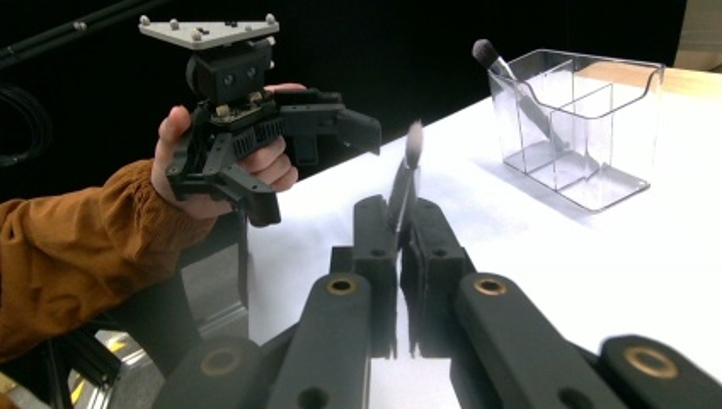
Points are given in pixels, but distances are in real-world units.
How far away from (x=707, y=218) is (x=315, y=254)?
12.51 inches

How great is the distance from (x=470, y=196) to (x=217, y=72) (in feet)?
0.842

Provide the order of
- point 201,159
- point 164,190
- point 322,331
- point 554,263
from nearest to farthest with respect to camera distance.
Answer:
point 322,331
point 201,159
point 554,263
point 164,190

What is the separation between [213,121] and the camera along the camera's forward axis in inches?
9.86

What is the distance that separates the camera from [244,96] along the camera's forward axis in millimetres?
266

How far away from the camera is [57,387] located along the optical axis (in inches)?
44.90

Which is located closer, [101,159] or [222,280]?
[101,159]

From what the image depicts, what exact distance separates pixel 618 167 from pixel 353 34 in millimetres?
688

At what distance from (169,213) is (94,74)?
678 millimetres

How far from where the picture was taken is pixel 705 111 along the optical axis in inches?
13.85

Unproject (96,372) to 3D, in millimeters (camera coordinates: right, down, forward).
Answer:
(-960, 611, 1335)

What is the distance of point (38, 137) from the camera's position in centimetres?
80.9

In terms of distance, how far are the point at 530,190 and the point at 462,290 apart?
313 mm

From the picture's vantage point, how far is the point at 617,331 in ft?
0.712

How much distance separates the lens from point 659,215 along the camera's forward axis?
10.76 inches

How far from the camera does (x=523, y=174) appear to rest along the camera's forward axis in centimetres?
37.1

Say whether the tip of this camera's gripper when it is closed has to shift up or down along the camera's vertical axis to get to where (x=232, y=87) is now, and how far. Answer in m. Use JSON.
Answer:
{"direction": "up", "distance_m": 0.089}

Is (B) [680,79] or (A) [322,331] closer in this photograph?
(A) [322,331]

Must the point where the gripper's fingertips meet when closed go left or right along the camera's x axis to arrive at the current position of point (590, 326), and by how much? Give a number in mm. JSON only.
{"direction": "right", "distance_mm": 132}

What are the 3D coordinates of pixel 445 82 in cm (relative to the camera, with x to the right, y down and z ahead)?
(21.9, -31.2, 94.0)

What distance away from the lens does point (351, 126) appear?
0.873ft

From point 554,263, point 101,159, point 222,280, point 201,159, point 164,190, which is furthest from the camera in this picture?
point 222,280

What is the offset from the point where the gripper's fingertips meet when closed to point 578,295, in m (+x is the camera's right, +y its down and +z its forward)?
(0.136, 0.052, 0.132)

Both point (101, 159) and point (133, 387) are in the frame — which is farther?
point (133, 387)

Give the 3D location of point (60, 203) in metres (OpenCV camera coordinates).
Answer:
(-0.295, -0.001, 0.361)

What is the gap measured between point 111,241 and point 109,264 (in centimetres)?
2.6

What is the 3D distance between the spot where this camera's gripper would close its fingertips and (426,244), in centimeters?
2.9
